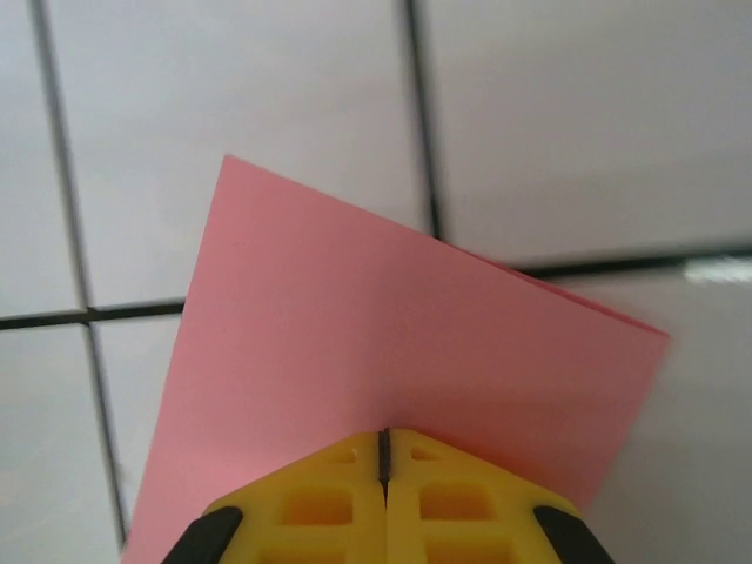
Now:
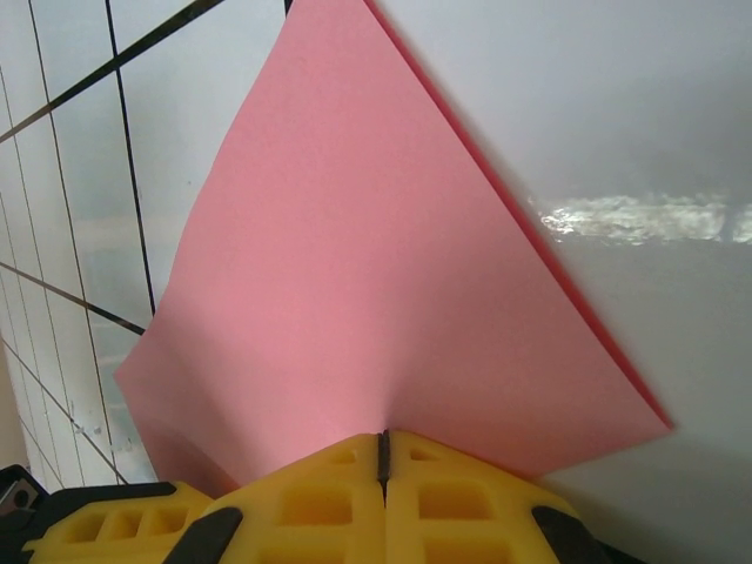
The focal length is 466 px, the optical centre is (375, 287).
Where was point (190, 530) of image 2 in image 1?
on the gripper
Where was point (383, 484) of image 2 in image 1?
on the gripper
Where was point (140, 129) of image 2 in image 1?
[134, 400]
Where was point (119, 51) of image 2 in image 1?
[96, 305]
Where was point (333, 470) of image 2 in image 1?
on the gripper
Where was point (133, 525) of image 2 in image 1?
out of view
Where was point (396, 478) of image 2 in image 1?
on the gripper
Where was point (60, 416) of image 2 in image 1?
out of view
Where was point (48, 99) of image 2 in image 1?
out of view
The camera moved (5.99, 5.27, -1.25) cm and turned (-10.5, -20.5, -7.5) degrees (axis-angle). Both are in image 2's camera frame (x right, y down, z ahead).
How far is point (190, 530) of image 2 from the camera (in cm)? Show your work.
Same point in image 1: it moves with the camera, so can't triangulate
Depth by eye: about 5.9 cm
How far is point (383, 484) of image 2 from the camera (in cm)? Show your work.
Same point in image 1: it moves with the camera, so can't triangulate
Depth by eye: about 6.9 cm
